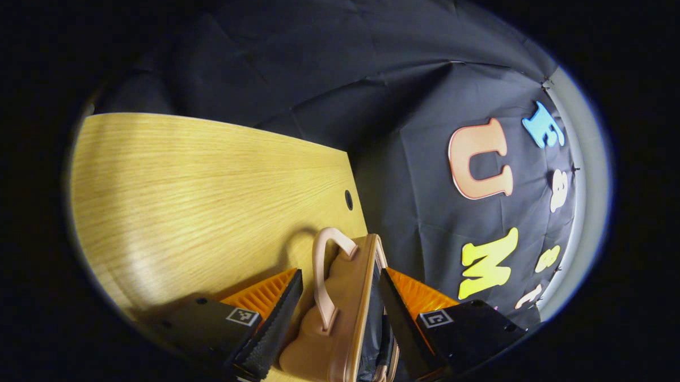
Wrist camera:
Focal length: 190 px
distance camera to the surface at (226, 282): 8.3 centimeters
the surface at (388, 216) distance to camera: 52.6 centimeters
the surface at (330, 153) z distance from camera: 35.6 centimeters
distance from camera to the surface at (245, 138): 13.1 centimeters
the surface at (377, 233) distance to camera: 54.5 centimeters
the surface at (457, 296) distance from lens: 50.5 centimeters
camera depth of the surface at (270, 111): 47.3 centimeters
